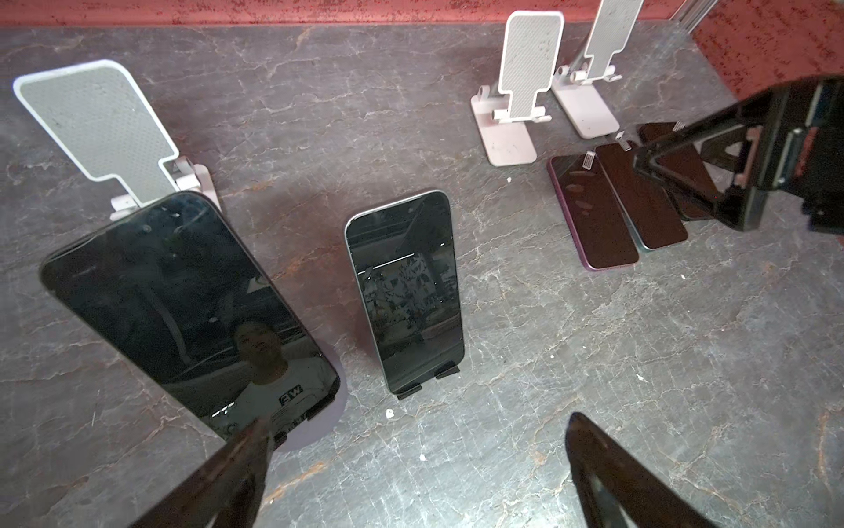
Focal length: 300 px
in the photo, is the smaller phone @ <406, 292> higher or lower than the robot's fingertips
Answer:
higher
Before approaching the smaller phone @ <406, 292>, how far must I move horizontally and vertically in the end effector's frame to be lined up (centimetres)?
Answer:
0.9 centimetres to the left, 2.1 centimetres down
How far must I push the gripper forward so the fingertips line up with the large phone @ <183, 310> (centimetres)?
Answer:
~6.0 centimetres
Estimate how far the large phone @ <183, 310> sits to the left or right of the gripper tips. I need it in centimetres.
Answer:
11.9 centimetres to the left
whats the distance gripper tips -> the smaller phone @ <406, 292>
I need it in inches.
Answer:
~4.4 inches
